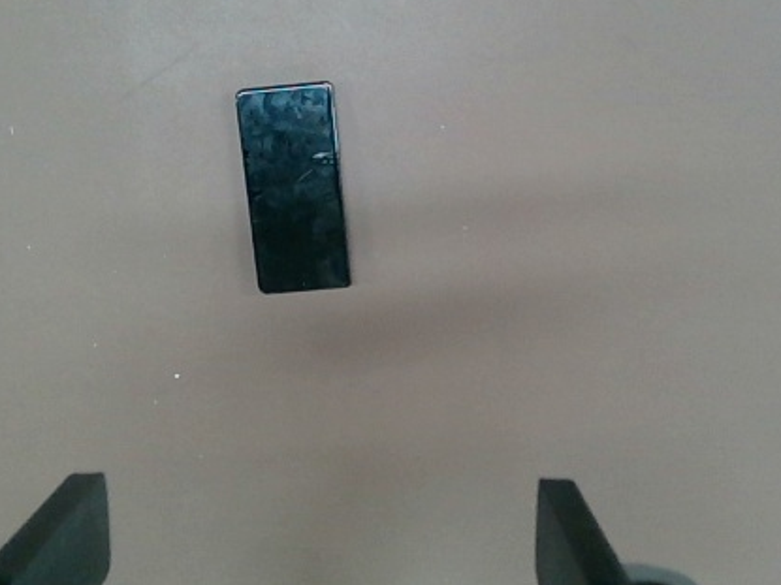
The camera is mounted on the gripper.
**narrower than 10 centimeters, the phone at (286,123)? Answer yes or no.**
Yes

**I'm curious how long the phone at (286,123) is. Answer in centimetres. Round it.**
16

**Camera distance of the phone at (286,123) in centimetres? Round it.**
54

